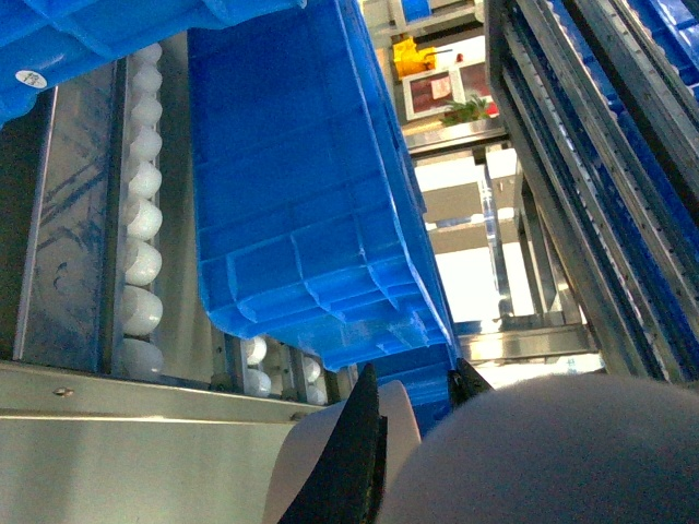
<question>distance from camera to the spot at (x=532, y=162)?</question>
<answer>102.8 centimetres.</answer>
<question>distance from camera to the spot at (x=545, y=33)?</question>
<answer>86.8 centimetres.</answer>
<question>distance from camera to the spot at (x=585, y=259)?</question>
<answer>91.3 centimetres.</answer>
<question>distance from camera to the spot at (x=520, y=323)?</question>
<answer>97.3 centimetres.</answer>
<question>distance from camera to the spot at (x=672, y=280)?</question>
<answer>65.9 centimetres.</answer>
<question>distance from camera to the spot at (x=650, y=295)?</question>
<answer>77.1 centimetres.</answer>
